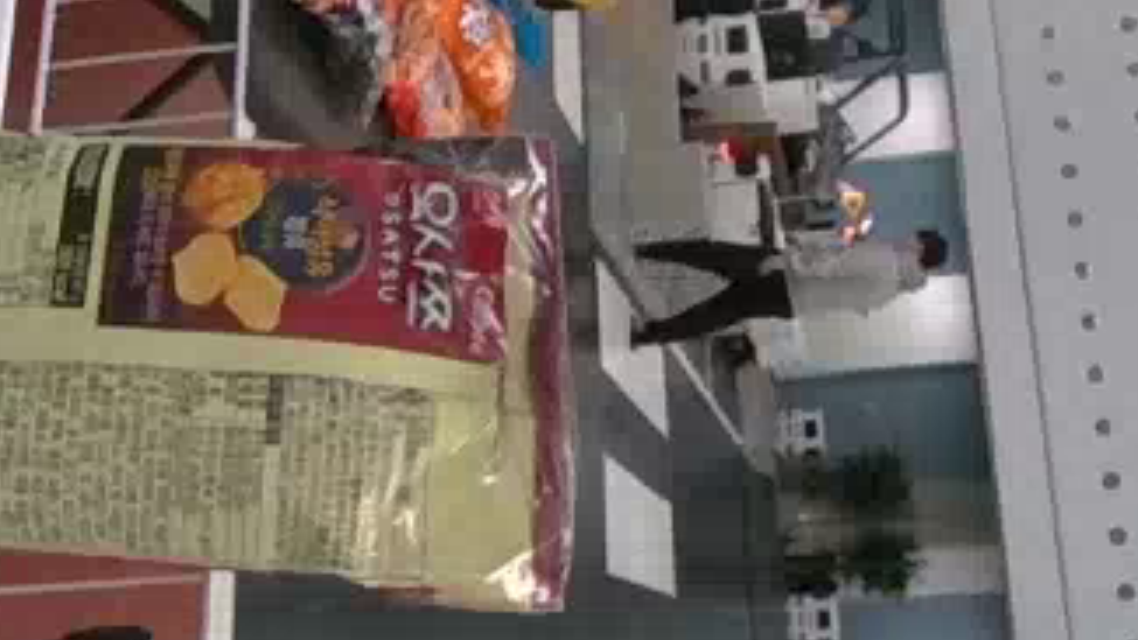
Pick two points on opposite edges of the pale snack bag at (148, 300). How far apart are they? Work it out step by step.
Physical size ≈ 12.0 cm
Endpoints: (147, 556), (149, 143)
Apparent size = √((149 - 147)² + (556 - 143)²) = 413 px
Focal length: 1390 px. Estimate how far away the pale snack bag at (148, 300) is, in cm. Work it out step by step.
Depth = focal length × physical size / apparent size = 1390 × 12.0 / 413 = 40.4 cm
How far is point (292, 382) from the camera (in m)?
0.39
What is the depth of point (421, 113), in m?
1.47
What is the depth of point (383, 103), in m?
1.44
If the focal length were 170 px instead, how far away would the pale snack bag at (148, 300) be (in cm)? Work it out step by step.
Depth = focal length × physical size / apparent size = 170 × 12.0 / 413 = 4.9 cm
